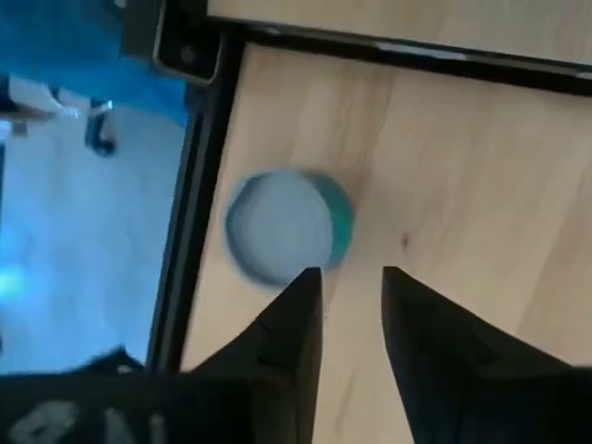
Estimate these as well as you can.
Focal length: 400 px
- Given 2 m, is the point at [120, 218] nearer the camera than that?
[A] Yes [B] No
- [A] Yes
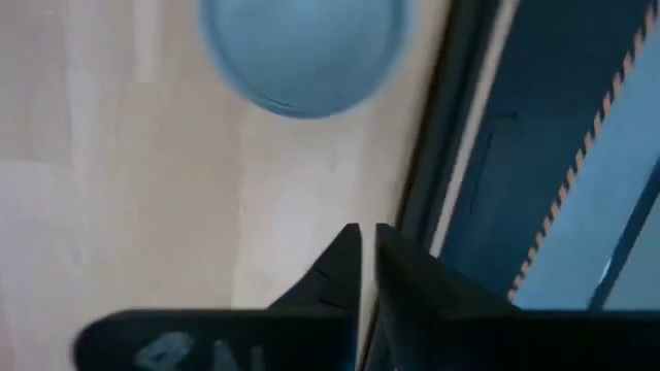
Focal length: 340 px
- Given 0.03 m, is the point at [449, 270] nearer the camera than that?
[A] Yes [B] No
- [B] No
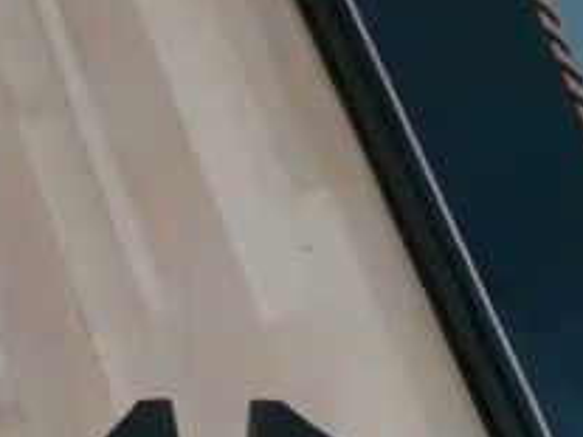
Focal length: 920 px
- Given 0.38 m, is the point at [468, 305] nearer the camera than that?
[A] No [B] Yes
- [A] No
